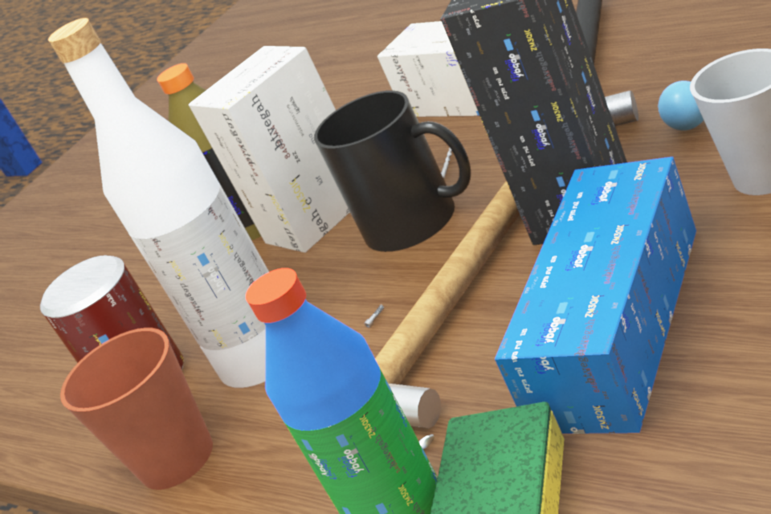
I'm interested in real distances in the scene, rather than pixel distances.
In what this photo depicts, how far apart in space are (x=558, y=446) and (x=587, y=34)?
0.540 metres

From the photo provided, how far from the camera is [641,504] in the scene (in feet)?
2.171

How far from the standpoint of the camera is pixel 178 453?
2.739ft

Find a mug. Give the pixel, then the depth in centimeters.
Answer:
(390, 169), 94.8 centimeters

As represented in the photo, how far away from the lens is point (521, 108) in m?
0.839

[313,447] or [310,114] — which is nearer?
[313,447]

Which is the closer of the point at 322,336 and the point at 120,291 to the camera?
the point at 322,336

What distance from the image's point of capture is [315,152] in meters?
1.041

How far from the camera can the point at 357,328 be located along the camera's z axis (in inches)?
36.22

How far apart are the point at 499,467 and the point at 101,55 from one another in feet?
1.270

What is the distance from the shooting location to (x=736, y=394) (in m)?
0.701

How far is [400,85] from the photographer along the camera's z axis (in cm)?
116.9

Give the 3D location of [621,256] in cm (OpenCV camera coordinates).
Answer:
(15.0, 0.0, 74.3)

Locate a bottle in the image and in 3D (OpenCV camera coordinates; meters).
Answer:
[173,211], at (-0.151, -0.032, 0.830)

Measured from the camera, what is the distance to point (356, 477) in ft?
2.165

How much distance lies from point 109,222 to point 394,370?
0.563m

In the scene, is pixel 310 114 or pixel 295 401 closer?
pixel 295 401

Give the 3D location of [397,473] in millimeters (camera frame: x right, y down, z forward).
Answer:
(7, 124, 668)

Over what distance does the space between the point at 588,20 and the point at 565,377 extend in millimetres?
554
